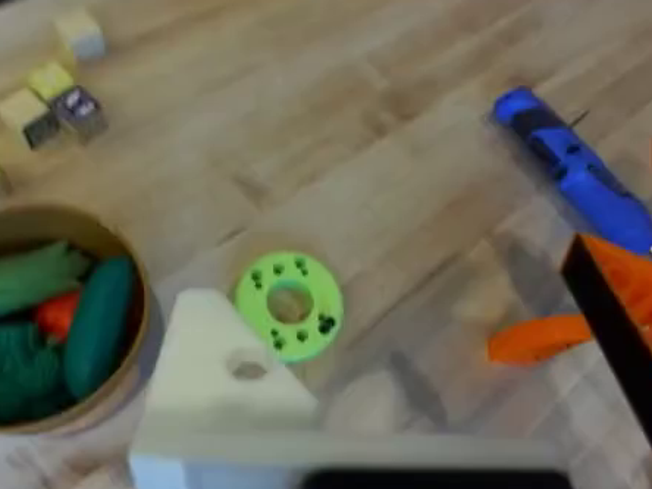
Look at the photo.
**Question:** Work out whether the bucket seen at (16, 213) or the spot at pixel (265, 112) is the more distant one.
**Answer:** the spot at pixel (265, 112)

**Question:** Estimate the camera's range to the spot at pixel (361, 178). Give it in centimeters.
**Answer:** 52.6 cm

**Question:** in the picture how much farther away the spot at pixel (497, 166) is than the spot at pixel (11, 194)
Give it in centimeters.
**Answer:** 13.5 cm

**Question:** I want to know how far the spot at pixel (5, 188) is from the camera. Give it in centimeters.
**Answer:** 43.4 cm

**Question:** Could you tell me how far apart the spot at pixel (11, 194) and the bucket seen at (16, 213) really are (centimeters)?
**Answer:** 12.6 cm

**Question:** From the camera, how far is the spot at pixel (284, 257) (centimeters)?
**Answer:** 44.6 cm

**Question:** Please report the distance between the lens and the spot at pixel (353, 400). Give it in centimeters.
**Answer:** 42.6 cm

